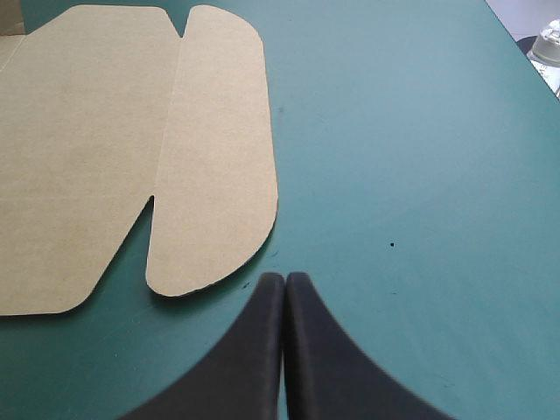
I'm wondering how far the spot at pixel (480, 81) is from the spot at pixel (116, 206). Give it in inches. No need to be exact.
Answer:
About 17 inches, straight-line.
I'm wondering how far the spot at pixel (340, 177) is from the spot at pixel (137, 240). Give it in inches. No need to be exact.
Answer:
About 7 inches, straight-line.
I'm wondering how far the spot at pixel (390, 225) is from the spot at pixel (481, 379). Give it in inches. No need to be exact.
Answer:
About 5 inches, straight-line.
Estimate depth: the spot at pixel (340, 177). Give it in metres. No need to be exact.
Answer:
Maybe 0.39 metres.
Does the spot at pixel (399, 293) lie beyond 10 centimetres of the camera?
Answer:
Yep.
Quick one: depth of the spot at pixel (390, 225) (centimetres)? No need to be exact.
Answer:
Close to 35 centimetres.
